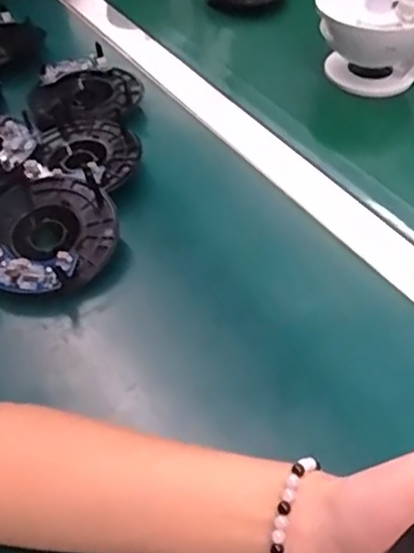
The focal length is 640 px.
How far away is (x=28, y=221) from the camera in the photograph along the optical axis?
47.9 centimetres

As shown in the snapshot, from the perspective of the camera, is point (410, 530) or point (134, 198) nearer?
point (410, 530)

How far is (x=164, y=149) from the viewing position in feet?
1.856

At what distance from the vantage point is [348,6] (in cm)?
60.7

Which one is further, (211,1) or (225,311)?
(211,1)

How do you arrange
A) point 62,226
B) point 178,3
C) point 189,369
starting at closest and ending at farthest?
1. point 189,369
2. point 62,226
3. point 178,3

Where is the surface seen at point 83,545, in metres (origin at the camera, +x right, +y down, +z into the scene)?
(-0.057, 0.125, 0.300)

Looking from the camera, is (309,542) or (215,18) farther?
(215,18)

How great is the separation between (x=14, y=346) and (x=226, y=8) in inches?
19.56

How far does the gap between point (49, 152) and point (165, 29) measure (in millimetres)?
438

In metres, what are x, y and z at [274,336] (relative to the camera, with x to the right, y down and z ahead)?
(0.049, 0.043, 0.451)

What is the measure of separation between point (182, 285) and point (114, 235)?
64mm

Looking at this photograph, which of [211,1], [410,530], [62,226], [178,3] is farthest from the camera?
[178,3]

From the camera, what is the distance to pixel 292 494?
0.263 metres

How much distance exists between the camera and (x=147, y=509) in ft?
0.914

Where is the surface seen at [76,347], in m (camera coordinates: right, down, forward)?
(-0.086, 0.047, 0.431)

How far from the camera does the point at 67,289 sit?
0.448 meters

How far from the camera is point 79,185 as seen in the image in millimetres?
491

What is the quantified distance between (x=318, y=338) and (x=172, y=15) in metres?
0.566

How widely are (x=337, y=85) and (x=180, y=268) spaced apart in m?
0.287

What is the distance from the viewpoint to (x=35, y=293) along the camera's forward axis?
0.446 m

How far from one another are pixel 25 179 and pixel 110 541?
306 mm

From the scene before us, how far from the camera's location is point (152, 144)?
56.7 cm
